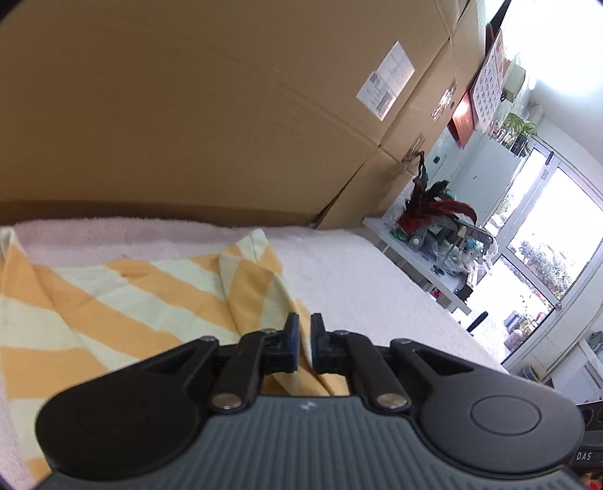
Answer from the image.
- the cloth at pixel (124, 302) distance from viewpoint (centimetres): 14.1
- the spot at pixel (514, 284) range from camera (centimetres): 183.0
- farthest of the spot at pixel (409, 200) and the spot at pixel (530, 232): spot at pixel (530, 232)
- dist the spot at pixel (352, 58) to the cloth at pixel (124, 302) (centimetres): 28.5
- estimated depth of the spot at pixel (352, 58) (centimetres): 23.0
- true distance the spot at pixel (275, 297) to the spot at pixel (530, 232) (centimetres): 233.8
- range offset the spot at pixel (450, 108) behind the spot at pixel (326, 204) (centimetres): 10.5
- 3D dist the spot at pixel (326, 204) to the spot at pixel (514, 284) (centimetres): 217.9
